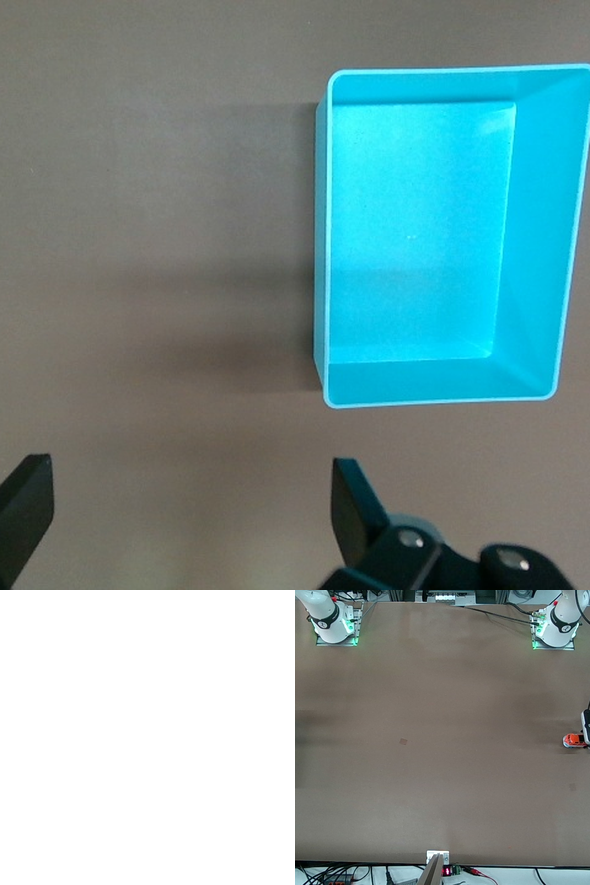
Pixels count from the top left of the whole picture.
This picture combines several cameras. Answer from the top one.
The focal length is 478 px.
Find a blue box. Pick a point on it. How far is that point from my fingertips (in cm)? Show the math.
Where the fingertips would meet: at (196, 470), depth: about 16.4 cm
Blue box: at (541, 233), depth: about 48.3 cm
Ahead = object depth - fingertip depth = 48.3 - 16.4 = 31.9 cm
Right of the fingertips: about 33.2 cm
Down from the fingertips: about -12.4 cm
Distance = sqrt(ahead^2 + right^2 + down^2) = sqrt(31.9^2 + 33.2^2 + (-12.4)^2) = 47.7 cm
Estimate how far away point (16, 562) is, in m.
0.12
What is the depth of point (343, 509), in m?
0.13
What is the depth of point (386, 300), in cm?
55.9
